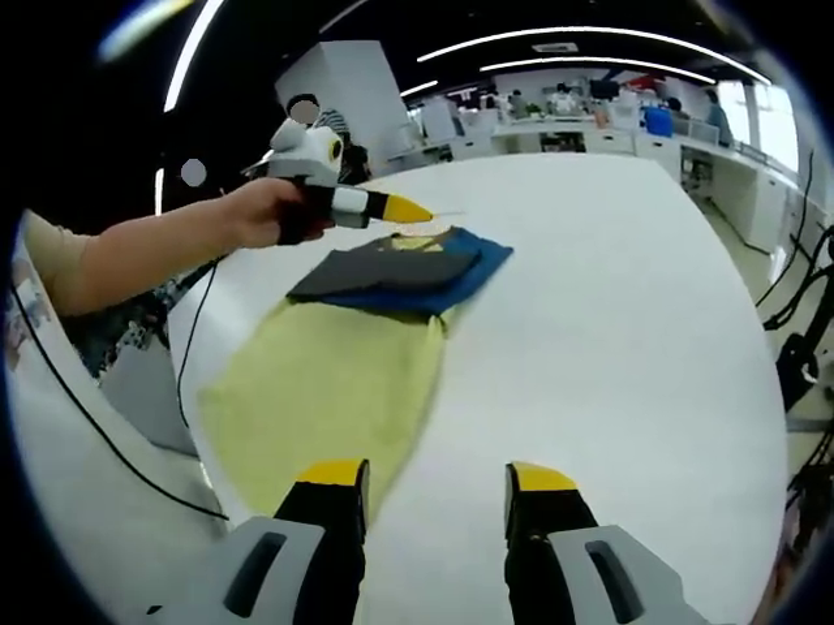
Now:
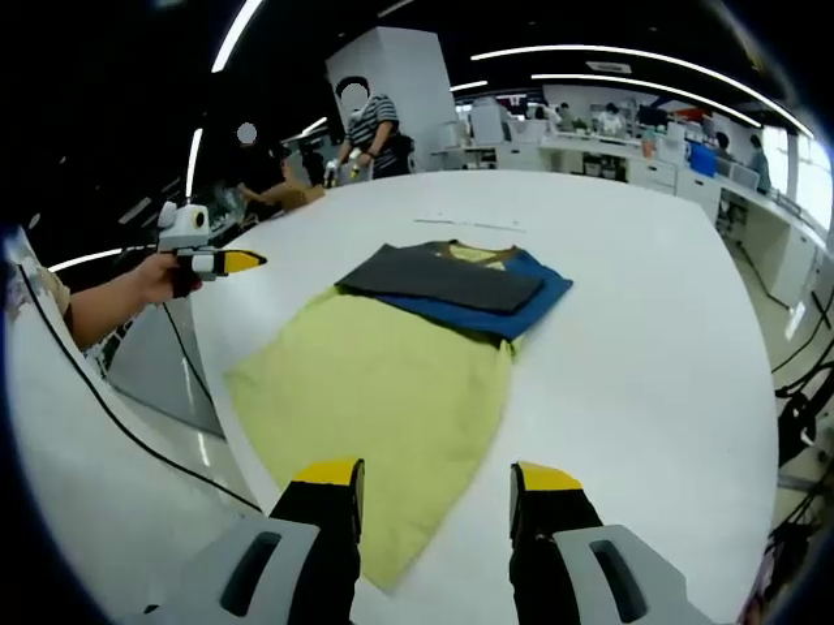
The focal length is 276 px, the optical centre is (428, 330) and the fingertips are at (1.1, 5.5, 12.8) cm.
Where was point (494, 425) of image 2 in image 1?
[424, 400]
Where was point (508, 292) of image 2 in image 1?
[442, 269]
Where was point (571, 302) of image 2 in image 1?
[510, 269]
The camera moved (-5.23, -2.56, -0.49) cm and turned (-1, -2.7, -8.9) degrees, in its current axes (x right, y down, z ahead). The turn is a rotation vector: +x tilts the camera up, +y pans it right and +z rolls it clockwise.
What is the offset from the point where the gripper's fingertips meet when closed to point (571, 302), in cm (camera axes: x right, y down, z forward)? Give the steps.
In image 1: (510, 269)
Lens distortion: too large to triangulate
Depth ~ 28.9 cm
Right of the camera ~ 16.5 cm
Down from the camera ~ -3.2 cm
Offset = (right, down, depth) - fingertips = (16.5, -3.2, 28.9) - (1.1, 5.5, 12.8) = (15.4, -8.7, 16.1) cm
If I closed now, would that point be between the fingertips? no
